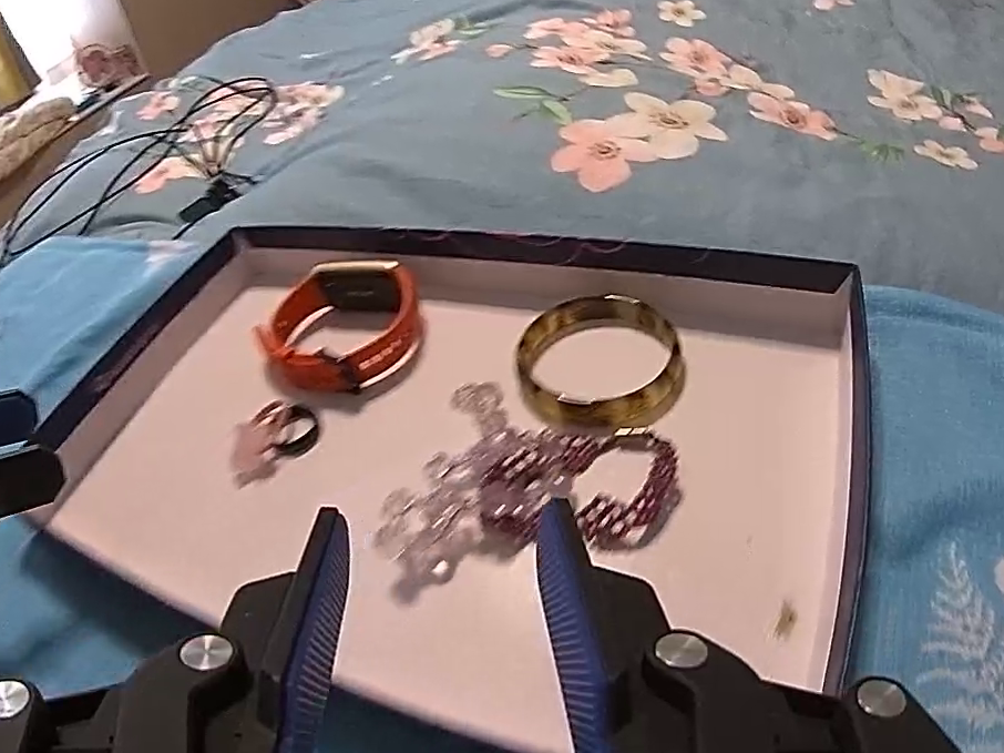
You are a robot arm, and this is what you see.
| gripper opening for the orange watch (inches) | 2.6 |
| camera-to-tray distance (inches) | 6.9 |
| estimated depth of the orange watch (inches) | 11.8 |
